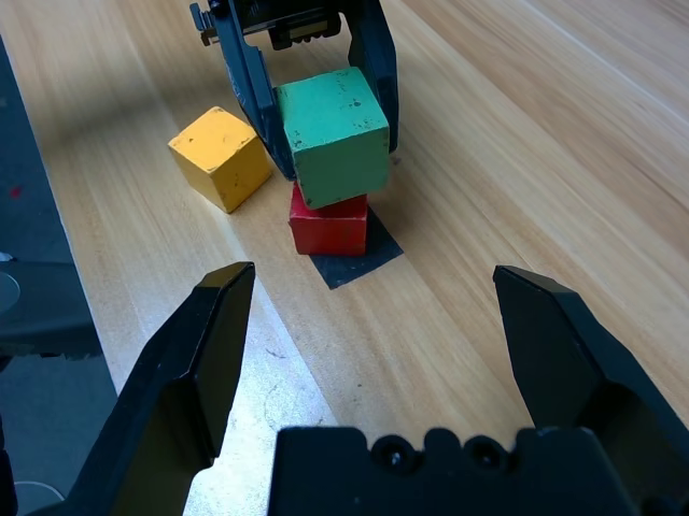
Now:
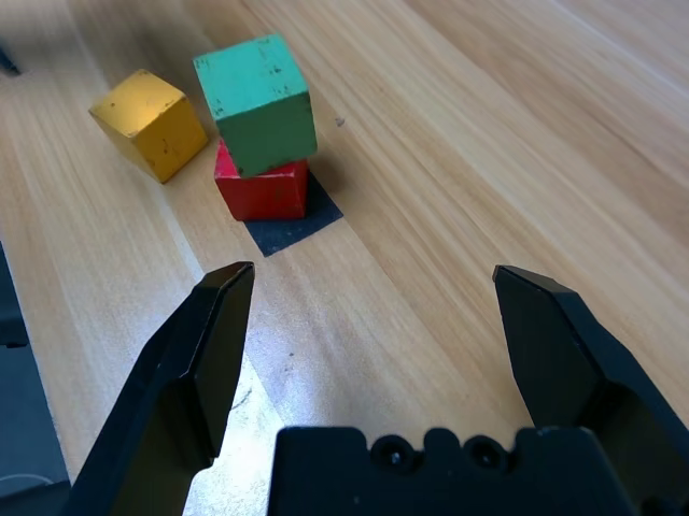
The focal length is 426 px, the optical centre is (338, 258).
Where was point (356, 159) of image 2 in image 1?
[413, 198]
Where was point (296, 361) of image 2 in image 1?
[364, 392]
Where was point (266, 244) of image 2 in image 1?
[331, 277]
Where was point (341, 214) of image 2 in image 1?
[402, 251]
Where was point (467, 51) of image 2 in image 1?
[514, 97]
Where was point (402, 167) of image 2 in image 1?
[456, 207]
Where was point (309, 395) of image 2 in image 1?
[378, 424]
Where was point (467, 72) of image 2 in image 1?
[515, 118]
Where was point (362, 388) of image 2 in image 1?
[428, 420]
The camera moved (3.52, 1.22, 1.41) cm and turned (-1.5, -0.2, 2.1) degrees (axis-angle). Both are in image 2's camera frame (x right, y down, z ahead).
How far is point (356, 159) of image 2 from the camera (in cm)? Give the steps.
Same point in image 1: (413, 198)
Lens distortion: small
Corrected for the turn = (413, 198) rotated by (1.5, 0.2, -2.1) degrees = (412, 184)
Disparity in x = 412 - 356 = 56 px
Pixels from centre = 412 - 338 = 74 px
Depth = (focal length * move right - pixels from centre * move ahead) / disparity = (426 * 3.52 - 74 * 1.41) / 56 = (1499.52 - 104.34) / 56 = 1395.18 / 56 = 24.9 cm
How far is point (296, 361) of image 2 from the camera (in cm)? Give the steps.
Same point in image 1: (364, 392)
Lens distortion: small
Corrected for the turn = (364, 392) rotated by (1.5, 0.2, -2.1) degrees = (370, 379)
Disparity in x = 370 - 296 = 74 px
Pixels from centre = 370 - 338 = 32 px
Depth = (focal length * move right - pixels from centre * move ahead) / disparity = (426 * 3.52 - 32 * 1.41) / 74 = (1499.52 - 45.12) / 74 = 1454.4 / 74 = 19.7 cm
